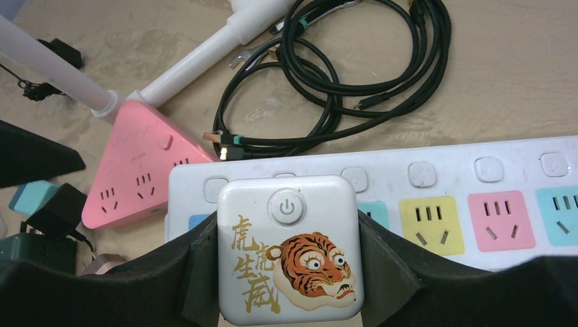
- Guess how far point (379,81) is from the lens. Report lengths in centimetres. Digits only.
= 28.8
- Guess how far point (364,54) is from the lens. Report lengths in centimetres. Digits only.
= 30.4
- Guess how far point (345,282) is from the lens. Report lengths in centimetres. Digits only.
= 10.8
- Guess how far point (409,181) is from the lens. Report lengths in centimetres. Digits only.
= 18.1
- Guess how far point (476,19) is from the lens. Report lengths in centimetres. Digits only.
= 28.4
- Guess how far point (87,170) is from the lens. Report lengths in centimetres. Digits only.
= 34.9
